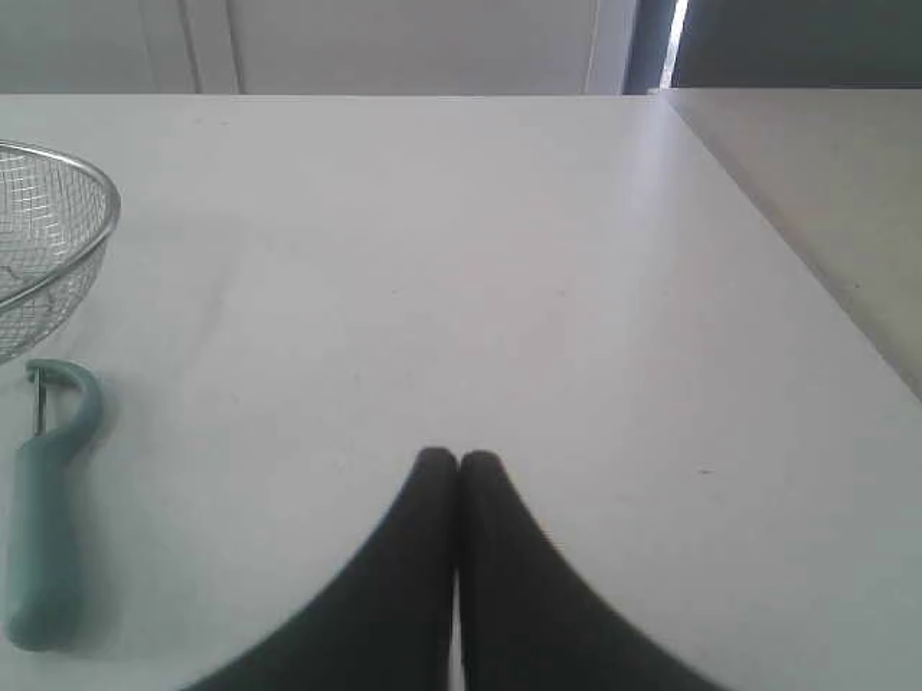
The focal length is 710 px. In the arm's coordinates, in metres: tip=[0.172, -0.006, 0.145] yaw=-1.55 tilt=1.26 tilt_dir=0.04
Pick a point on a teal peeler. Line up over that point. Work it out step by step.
Teal peeler: at (43, 572)
Going straight down, the gripper lands: below the image
Offset right in the image ~ -0.152 m
Offset up in the image ~ 0.072 m
Image right, in the arm's axes = (cos(yaw), sin(yaw)) = (cos(-1.55), sin(-1.55)) = (0.021, -1.000)
Image up, in the arm's axes = (-sin(yaw), cos(yaw)) = (1.000, 0.021)
Move = offset right * image right + offset up * image up = -0.152 * (0.021, -1.000) + 0.072 * (1.000, 0.021) = (0.069, 0.154) m
Target = tip + move = (0.172, -0.006) + (0.069, 0.154) = (0.241, 0.148) m
Length of the move = sqrt(0.069**2 + 0.154**2) = 0.169 m
Lined up to begin with (within 0.02 m)? 0.169 >= 0.02, so no
